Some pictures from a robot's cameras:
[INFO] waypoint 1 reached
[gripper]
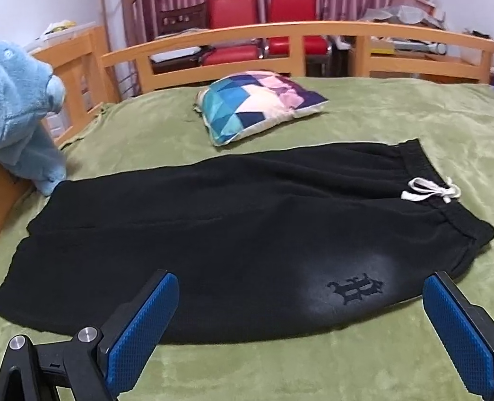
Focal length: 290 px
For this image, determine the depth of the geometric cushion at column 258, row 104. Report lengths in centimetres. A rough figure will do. 76 cm
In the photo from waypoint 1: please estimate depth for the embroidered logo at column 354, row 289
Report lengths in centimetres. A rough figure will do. 37 cm
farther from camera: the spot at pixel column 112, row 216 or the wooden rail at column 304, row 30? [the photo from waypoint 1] The wooden rail at column 304, row 30
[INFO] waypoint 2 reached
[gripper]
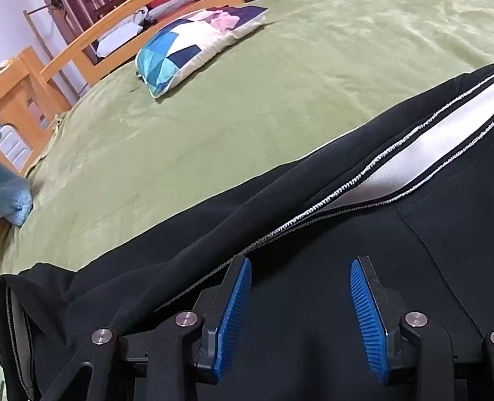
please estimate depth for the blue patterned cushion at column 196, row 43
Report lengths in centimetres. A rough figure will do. 61 cm
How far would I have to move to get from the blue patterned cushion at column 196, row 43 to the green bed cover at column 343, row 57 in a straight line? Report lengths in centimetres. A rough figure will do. 36 cm
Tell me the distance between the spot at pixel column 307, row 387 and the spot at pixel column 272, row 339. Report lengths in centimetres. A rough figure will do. 4 cm
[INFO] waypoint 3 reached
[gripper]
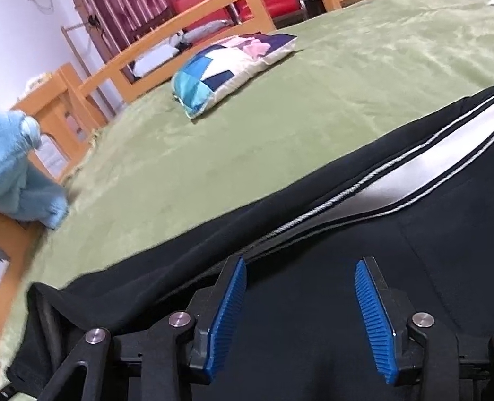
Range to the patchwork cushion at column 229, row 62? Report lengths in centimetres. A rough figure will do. 69 cm
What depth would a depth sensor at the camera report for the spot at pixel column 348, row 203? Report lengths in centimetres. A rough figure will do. 24 cm
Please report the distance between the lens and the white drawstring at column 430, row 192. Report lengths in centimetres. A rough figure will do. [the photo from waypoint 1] 47 cm
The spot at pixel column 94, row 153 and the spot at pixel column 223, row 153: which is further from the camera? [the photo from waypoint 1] The spot at pixel column 94, row 153
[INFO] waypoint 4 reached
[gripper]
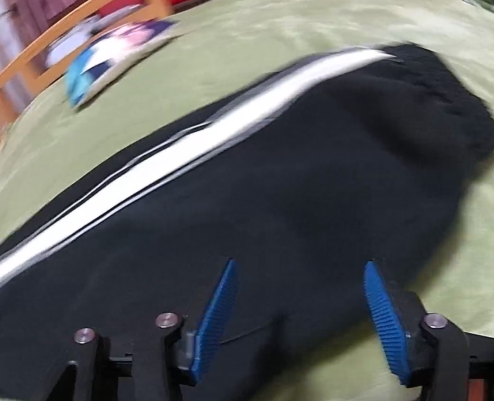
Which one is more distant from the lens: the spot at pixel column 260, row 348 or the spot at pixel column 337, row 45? The spot at pixel column 337, row 45
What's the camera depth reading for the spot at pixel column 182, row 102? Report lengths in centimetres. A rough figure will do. 43 cm
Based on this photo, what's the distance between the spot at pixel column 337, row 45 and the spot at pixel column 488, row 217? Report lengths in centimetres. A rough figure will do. 35 cm
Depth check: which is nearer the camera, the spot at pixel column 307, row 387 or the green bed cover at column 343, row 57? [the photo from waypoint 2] The spot at pixel column 307, row 387
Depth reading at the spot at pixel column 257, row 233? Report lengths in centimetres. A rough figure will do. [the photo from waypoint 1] 45 cm
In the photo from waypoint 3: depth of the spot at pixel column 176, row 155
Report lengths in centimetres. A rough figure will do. 61 cm
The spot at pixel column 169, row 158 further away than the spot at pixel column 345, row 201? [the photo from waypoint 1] Yes
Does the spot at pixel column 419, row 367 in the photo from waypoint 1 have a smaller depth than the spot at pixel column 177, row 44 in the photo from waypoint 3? Yes
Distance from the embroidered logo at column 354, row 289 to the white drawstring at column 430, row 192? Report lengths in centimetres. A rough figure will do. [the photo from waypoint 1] 26 cm
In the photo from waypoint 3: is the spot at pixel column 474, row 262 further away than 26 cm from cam No
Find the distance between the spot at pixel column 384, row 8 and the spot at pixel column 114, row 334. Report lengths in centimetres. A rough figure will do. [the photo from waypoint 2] 74 cm
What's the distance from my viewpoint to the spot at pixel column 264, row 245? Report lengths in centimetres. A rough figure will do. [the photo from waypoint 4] 19 cm
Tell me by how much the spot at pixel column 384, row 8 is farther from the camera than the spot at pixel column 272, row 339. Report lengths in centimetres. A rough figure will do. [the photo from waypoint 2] 34 cm
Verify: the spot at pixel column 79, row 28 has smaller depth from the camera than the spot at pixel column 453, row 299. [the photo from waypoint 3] No
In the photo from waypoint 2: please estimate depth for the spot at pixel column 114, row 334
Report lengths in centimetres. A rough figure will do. 8 cm
